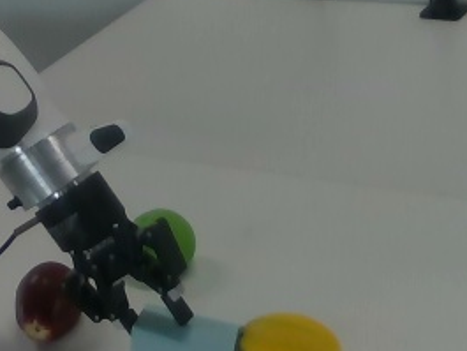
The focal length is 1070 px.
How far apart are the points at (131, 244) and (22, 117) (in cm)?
16.5
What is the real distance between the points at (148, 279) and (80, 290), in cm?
8.5
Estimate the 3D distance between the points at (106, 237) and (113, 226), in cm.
1.5
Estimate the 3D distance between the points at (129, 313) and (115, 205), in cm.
11.9
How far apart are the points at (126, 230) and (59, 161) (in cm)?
9.2
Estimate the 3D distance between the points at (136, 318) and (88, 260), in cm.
8.1
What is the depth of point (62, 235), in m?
1.026
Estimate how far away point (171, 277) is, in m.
1.035
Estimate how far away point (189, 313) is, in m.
1.058
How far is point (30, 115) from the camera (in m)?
0.977
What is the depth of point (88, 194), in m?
1.023
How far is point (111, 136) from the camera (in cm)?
103.2
